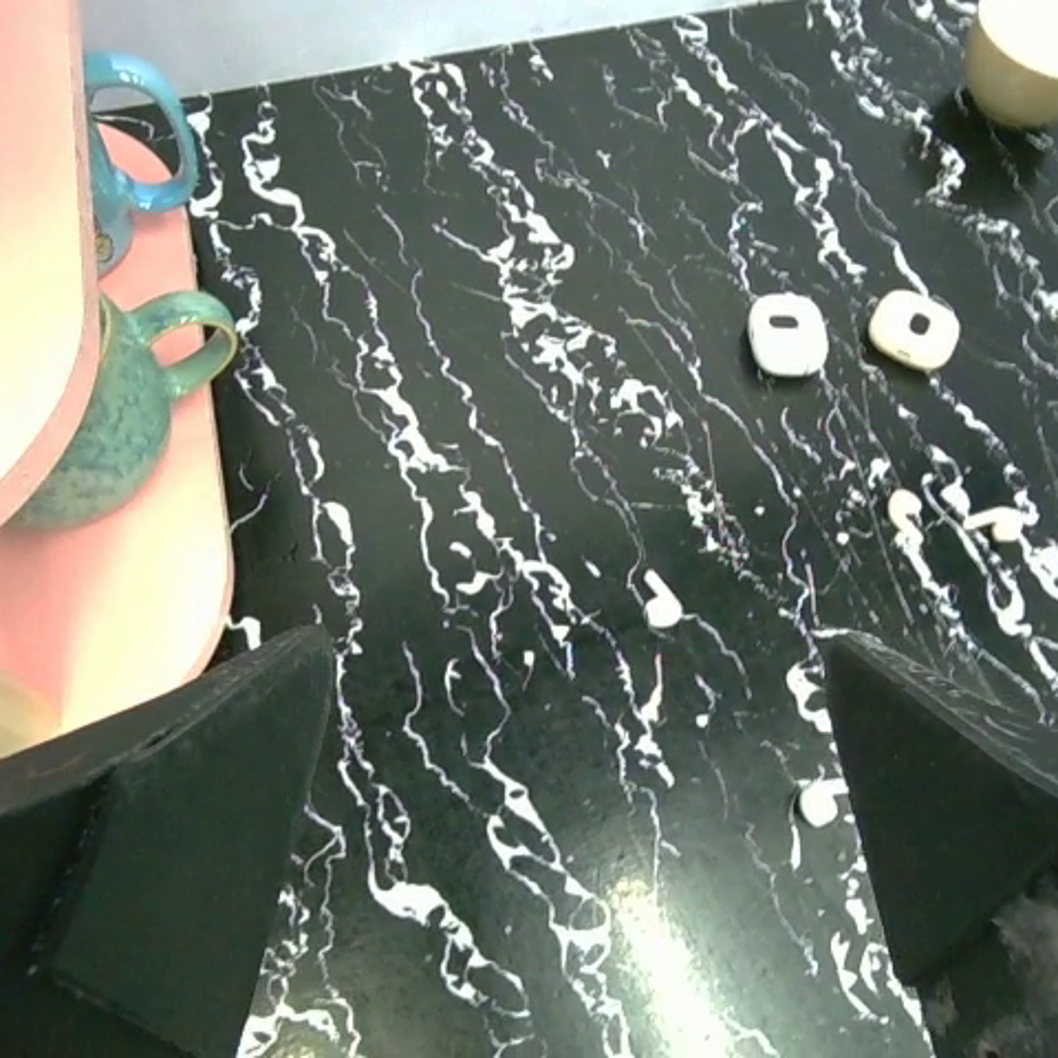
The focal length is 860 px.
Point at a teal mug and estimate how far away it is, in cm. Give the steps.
Position in the image: (111, 457)
Edge pixels: (91, 519), (181, 292)
Span in pixels = √((181 − 91)² + (519 − 292)²) = 244 px
True span ≈ 10.8 cm
Distance from the camera = focal length × true span ÷ span in pixels = 860 × 10.8 ÷ 244 = 38.1 cm
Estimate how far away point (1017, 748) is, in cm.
9.1
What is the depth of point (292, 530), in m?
0.439
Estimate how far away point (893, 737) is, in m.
0.116
